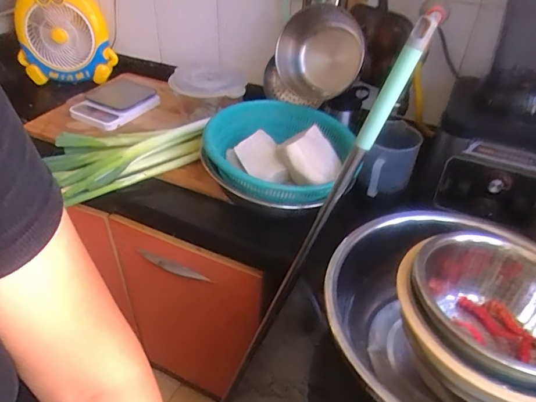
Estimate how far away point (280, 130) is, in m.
0.781
